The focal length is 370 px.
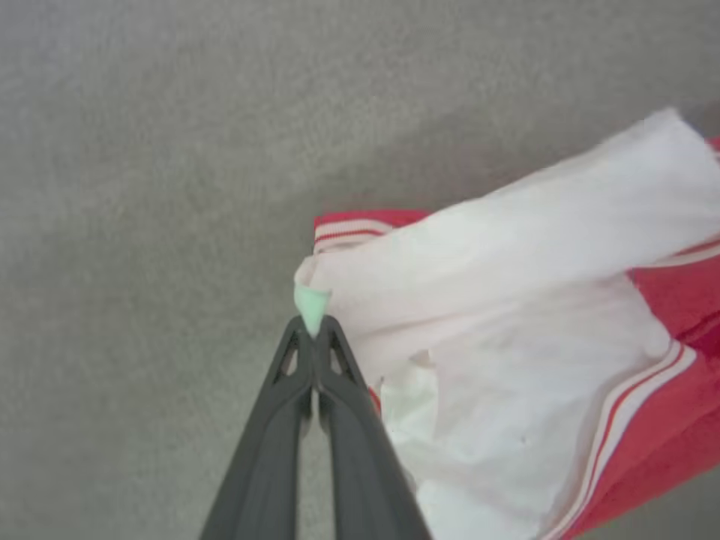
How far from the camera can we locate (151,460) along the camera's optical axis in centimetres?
18.7

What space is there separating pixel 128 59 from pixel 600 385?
31.8 cm

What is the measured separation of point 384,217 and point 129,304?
146mm

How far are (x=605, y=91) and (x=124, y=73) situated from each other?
280mm

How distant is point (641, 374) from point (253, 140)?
0.794 feet

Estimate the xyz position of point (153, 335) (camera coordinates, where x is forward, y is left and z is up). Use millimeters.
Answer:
(188, 112, -36)

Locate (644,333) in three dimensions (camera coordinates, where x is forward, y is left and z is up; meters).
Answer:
(0.210, -0.151, -0.034)

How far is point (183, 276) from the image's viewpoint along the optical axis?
19.1 centimetres

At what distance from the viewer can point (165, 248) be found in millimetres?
191

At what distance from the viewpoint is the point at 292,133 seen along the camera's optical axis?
20.1 cm

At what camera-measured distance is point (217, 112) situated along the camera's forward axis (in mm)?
198

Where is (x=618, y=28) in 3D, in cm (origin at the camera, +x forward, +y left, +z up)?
(22.4, -15.4, 14.4)

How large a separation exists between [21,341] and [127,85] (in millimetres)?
159

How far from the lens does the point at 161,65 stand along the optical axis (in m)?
0.198

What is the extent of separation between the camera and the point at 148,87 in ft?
0.644

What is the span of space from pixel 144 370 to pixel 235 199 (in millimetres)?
106

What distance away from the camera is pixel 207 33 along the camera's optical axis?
202mm

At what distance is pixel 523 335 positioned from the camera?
19.5 centimetres
